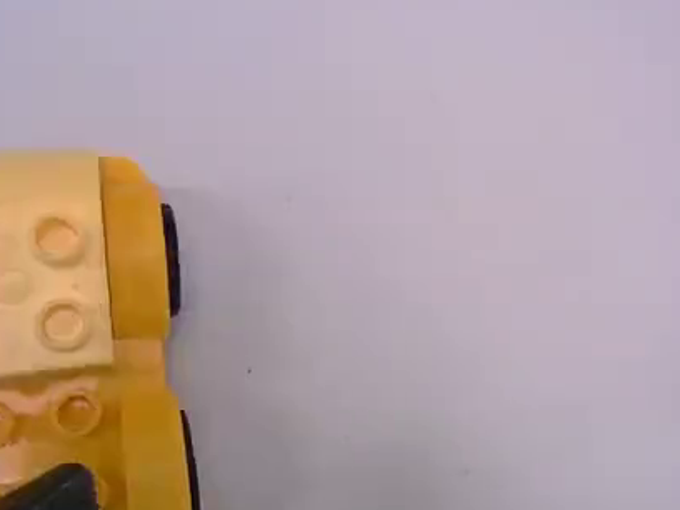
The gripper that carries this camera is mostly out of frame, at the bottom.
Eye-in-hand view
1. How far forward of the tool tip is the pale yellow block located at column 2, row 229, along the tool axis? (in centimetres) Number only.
3.9
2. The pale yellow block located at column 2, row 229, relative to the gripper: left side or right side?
left
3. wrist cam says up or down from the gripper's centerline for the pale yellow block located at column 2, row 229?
up
